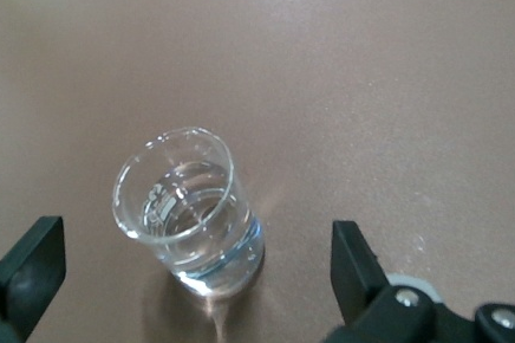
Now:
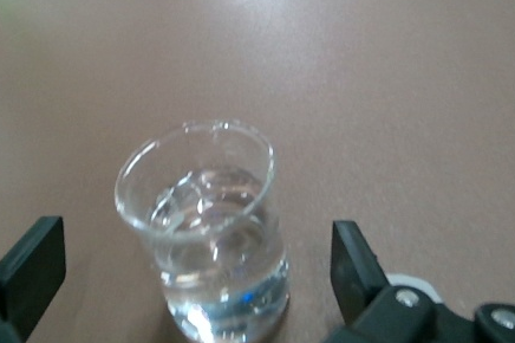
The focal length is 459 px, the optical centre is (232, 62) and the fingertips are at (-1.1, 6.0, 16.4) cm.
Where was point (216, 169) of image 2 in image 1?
[192, 165]
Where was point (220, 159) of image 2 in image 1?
[193, 156]
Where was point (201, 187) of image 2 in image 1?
[181, 182]
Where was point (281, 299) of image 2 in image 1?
[258, 251]
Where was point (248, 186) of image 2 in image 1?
[219, 176]
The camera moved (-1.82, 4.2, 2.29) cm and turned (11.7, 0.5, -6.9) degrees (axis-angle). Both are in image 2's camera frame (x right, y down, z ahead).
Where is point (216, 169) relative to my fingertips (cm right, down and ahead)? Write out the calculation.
Match in image 1: (192, 165)
Lens distortion: small
With the camera's turn undone = (192, 165) rotated by (-11.7, -0.5, 6.9) degrees = (166, 263)
Disparity in y = 263 - 169 = 94 px
Pixels from centre = 263 - 62 = 201 px
Depth = (focal length * move down - pixels from centre * move ahead) / disparity = (459 * 4.2 - 201 * 2.29) / 94 = (1927.8 - 460.29) / 94 = 1467.51 / 94 = 15.6 cm
Right of the camera = (x - centre x) * depth / focal length = (216 - 232) * 15.6 / 459 = -0.5 cm
Down from the camera = (y - centre y) * depth / focal length = (169 - 62) * 15.6 / 459 = 3.6 cm
From the fingertips = (right, down, depth) - fingertips = (-0.5, 3.6, 15.6) - (-1.1, 6.0, 16.4) = (0.6, -2.4, -0.8) cm
Between the fingers? no
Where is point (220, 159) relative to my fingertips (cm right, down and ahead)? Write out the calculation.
Match in image 1: (193, 156)
Lens distortion: small
With the camera's turn undone = (193, 156) rotated by (-11.7, -0.5, 6.9) degrees = (169, 253)
Disparity in y = 253 - 159 = 94 px
Pixels from centre = 253 - 62 = 191 px
Depth = (focal length * move down - pixels from centre * move ahead) / disparity = (459 * 4.2 - 191 * 2.29) / 94 = (1927.8 - 437.39) / 94 = 1490.41 / 94 = 15.9 cm
Right of the camera = (x - centre x) * depth / focal length = (220 - 232) * 15.9 / 459 = -0.4 cm
Down from the camera = (y - centre y) * depth / focal length = (159 - 62) * 15.9 / 459 = 3.4 cm
From the fingertips = (right, down, depth) - fingertips = (-0.4, 3.4, 15.9) - (-1.1, 6.0, 16.4) = (0.7, -2.6, -0.5) cm
Between the fingers? no
